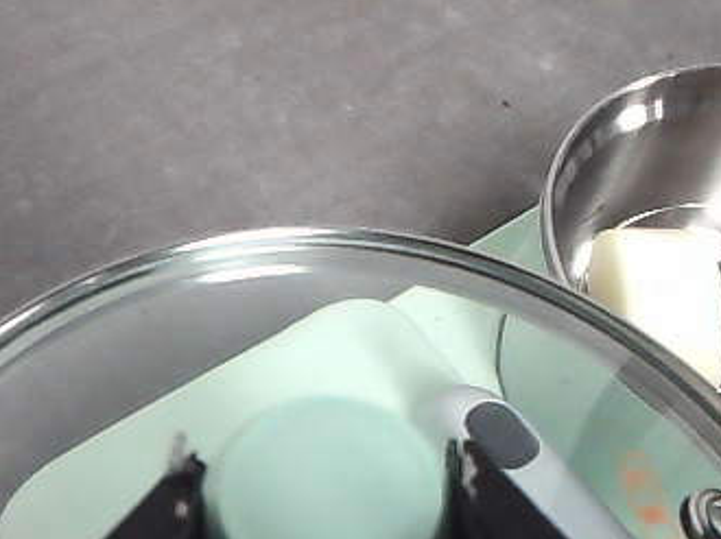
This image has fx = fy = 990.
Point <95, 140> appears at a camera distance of 50.6 centimeters.
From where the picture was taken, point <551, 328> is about 17.9 centimeters away.
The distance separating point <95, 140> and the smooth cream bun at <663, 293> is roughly 29.9 centimeters.
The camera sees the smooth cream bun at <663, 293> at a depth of 34.4 centimeters.
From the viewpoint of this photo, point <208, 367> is 18.3 centimeters away.
